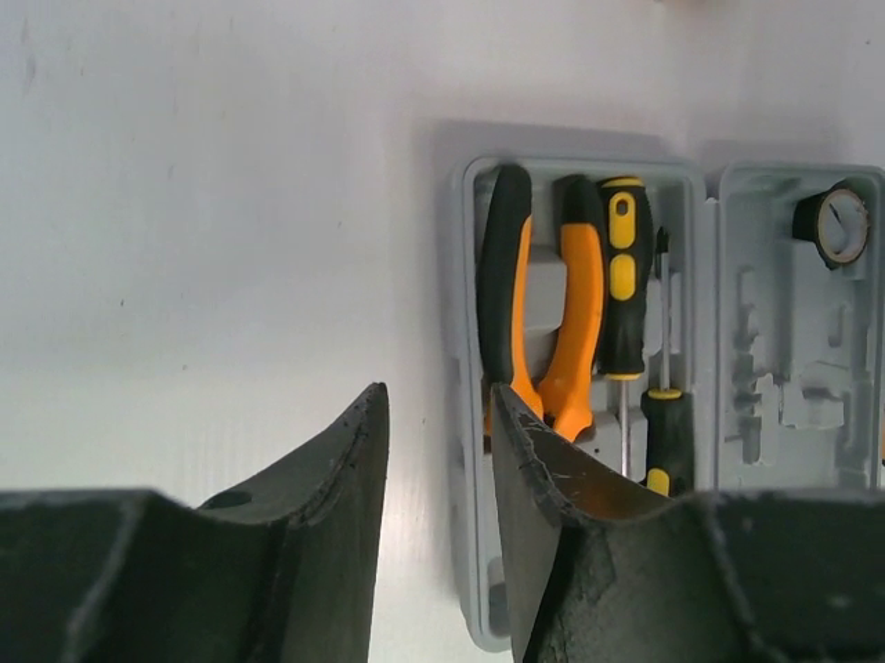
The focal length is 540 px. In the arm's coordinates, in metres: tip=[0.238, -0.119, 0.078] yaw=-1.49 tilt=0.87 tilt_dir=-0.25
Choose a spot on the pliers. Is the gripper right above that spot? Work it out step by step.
Pliers: at (560, 399)
Where the gripper would land: (379, 369)
Error right in the picture ≈ 0.069 m
Error up in the picture ≈ -0.014 m
Picture right, in the arm's axes = (cos(yaw), sin(yaw)) = (cos(-1.49), sin(-1.49)) = (0.081, -0.997)
Picture up, in the arm's axes = (-sin(yaw), cos(yaw)) = (0.997, 0.081)
Move = error right · picture right + error up · picture up = 0.069 · (0.081, -0.997) + (-0.014) · (0.997, 0.081) = (-0.008, -0.070) m
New position = tip + move = (0.238, -0.119) + (-0.008, -0.070) = (0.230, -0.189) m
Length of the move = √((-0.008)² + (-0.070)²) = 0.070 m
Lined up (within 0.02 m)? 0.070 ≥ 0.02, so no
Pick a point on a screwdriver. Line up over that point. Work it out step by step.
Screwdriver: at (628, 210)
Where the gripper would land: (379, 369)
Error right in the picture ≈ 0.098 m
Error up in the picture ≈ 0.062 m
Picture right, in the arm's axes = (cos(yaw), sin(yaw)) = (cos(-1.49), sin(-1.49)) = (0.081, -0.997)
Picture up, in the arm's axes = (-sin(yaw), cos(yaw)) = (0.997, 0.081)
Move = error right · picture right + error up · picture up = 0.098 · (0.081, -0.997) + 0.062 · (0.997, 0.081) = (0.070, -0.093) m
New position = tip + move = (0.238, -0.119) + (0.070, -0.093) = (0.308, -0.212) m
Length of the move = √(0.070² + (-0.093)²) = 0.116 m
Lined up before the move (within 0.02 m)? 0.116 ≥ 0.02, so no
